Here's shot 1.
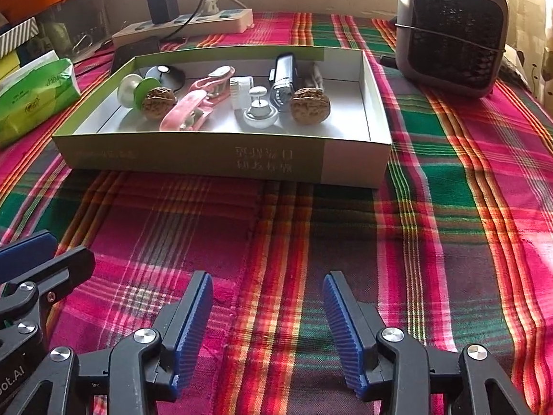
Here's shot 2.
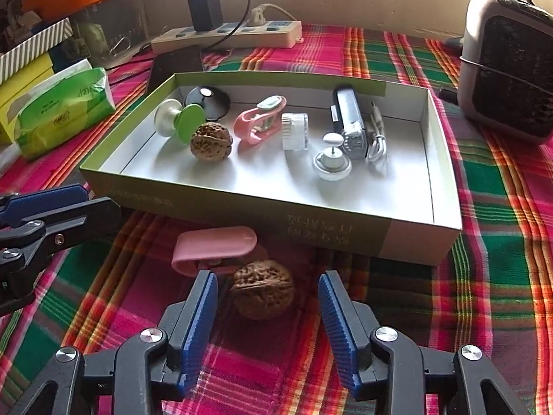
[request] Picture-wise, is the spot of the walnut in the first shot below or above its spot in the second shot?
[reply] Above
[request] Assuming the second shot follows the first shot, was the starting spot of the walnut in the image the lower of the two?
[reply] No
